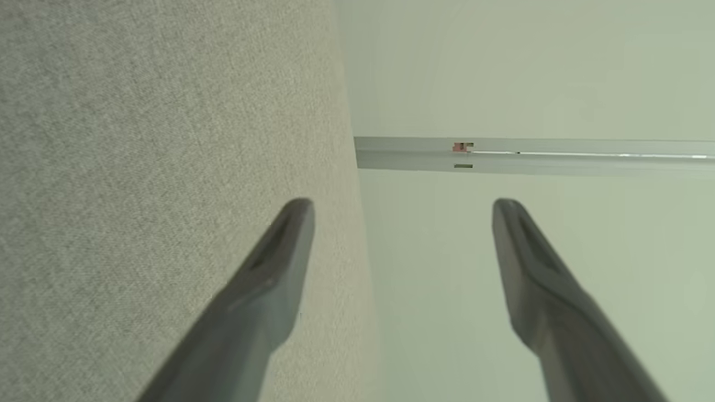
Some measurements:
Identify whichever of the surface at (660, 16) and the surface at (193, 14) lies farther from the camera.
the surface at (660, 16)
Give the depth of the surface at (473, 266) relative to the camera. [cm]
96.3 cm
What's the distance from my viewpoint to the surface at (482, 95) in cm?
74.4 cm
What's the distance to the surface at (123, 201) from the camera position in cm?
17.4 cm
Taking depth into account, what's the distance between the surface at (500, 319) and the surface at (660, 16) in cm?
69.9 cm
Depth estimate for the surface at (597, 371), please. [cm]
6.4 cm
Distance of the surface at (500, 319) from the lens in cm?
102.9 cm
